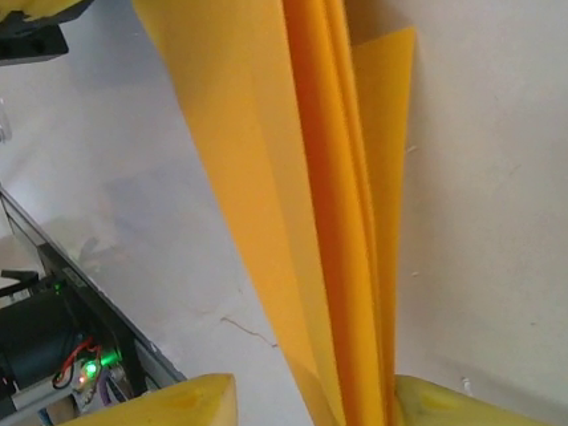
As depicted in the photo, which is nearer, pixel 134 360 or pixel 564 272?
pixel 564 272

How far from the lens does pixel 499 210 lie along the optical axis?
8.2cm

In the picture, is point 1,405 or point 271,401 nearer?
point 271,401

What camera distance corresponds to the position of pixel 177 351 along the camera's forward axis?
10.36 inches

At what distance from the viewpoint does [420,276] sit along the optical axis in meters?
0.103

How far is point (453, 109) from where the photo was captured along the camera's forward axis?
0.272 ft

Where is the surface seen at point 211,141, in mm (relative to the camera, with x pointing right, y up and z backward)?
(-20, 20, -145)

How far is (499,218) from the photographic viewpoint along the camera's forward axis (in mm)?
83

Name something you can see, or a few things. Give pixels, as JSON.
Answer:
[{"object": "paper", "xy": [280, 159]}]

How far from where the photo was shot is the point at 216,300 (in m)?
0.196

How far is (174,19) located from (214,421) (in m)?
0.107

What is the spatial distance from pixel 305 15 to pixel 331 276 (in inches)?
1.68

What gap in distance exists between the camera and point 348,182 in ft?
0.274

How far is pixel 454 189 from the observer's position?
3.48 inches

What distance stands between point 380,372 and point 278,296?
0.048 m

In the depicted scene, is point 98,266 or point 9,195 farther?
point 9,195

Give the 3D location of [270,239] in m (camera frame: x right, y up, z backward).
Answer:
(-0.003, -0.007, -0.129)

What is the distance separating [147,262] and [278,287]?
136 millimetres
